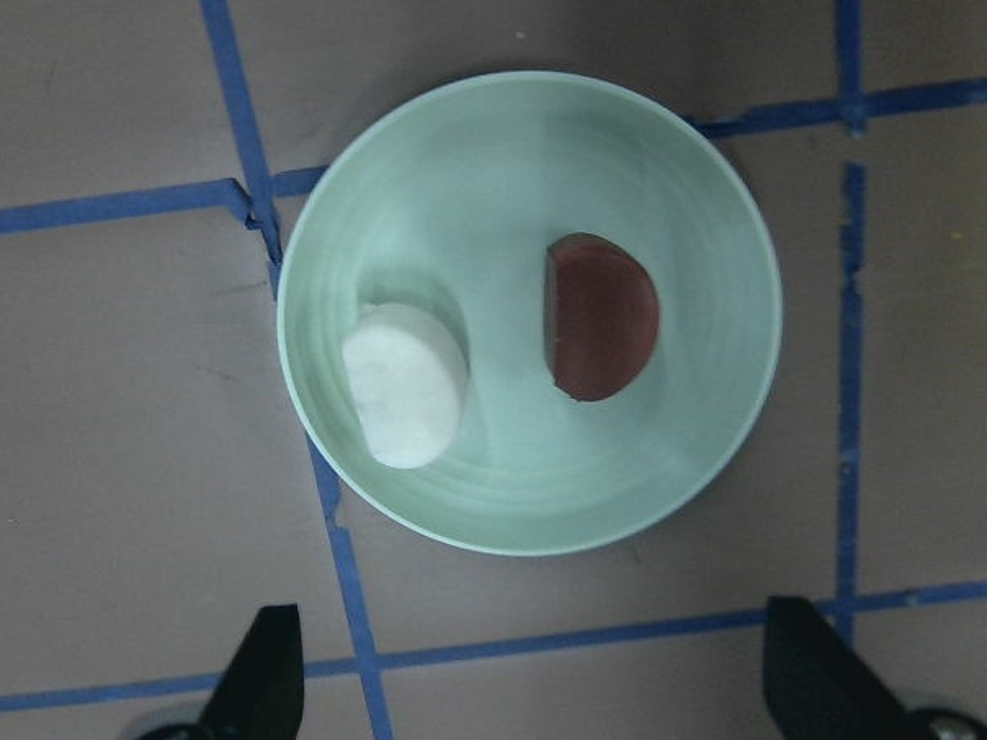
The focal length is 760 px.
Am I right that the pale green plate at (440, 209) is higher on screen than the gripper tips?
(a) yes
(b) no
a
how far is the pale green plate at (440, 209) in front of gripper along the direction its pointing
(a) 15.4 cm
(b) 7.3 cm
a
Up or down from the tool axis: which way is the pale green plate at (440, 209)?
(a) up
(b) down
a
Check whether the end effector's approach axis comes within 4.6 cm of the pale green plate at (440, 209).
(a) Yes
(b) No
b
